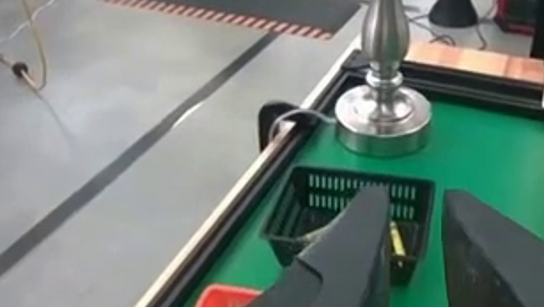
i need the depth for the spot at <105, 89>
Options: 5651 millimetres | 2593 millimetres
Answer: 2593 millimetres
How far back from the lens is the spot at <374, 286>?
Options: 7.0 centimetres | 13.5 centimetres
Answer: 7.0 centimetres
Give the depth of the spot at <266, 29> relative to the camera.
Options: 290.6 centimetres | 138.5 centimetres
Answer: 290.6 centimetres
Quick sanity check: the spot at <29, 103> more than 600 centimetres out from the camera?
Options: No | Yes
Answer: No
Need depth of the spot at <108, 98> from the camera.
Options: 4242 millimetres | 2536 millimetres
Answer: 2536 millimetres
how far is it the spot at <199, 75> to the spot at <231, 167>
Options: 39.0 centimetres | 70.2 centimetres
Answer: 70.2 centimetres
